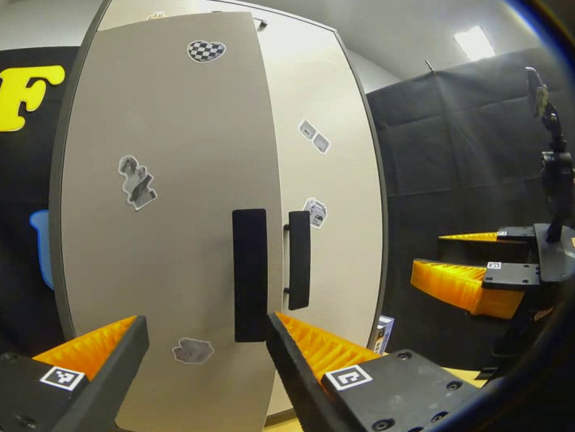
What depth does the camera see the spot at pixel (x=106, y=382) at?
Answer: About 6.1 centimetres.
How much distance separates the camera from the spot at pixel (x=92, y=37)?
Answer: 21.9 centimetres or so.
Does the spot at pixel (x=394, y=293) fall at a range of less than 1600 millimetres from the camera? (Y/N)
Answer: Y.
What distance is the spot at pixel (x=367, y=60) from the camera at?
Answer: Maybe 230.1 centimetres.
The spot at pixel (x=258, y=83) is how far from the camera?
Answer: Roughly 25.8 centimetres from the viewpoint.
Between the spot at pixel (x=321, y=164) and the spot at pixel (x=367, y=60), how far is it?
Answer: ~280.4 centimetres
